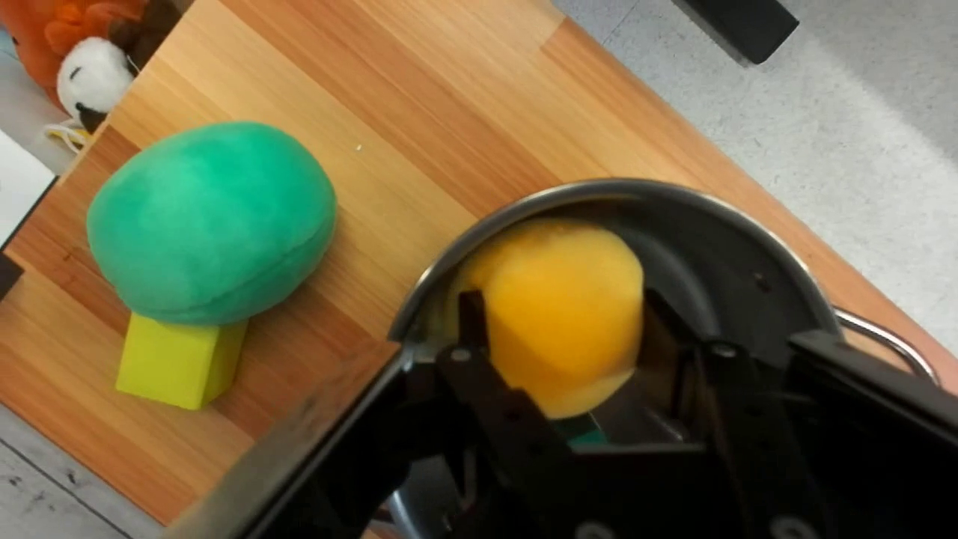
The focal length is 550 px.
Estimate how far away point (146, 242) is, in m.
0.147
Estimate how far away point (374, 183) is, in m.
0.207
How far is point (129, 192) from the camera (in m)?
0.148
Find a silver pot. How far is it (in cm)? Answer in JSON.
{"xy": [718, 247], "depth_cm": 18.6}
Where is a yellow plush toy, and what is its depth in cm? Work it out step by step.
Position in the image: (572, 330)
Opposite edges: (556, 235), (580, 412)
Apparent span = sqrt((580 - 556)^2 + (412 - 235)^2) = 179 px
Real span: about 5.4 cm
Depth = focal length * real span / apparent span = 550 * 5.4 / 179 = 16.6 cm
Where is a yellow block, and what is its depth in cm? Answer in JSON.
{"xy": [168, 363], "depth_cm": 18.1}
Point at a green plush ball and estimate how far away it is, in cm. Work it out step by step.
Position in the image: (217, 225)
Opposite edges: (167, 137), (260, 311)
Apparent span = sqrt((260 - 167)^2 + (311 - 137)^2) = 197 px
Real span: about 5.7 cm
Depth = focal length * real span / apparent span = 550 * 5.7 / 197 = 15.9 cm
